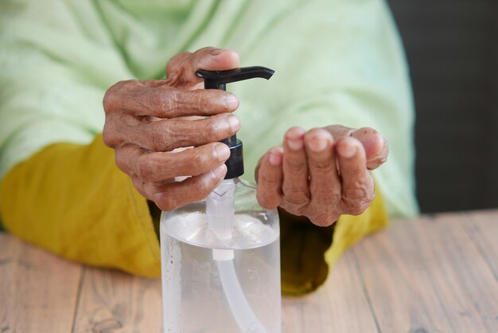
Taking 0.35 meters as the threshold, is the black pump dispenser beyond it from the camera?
yes
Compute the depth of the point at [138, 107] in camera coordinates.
Looks like 0.704 meters.
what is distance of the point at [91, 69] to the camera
Roughly 0.994 meters.
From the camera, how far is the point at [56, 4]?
0.999 meters.
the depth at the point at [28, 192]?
The point at [28, 192] sits about 0.906 meters away.
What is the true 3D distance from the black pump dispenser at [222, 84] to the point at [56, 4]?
I get 0.369 meters.
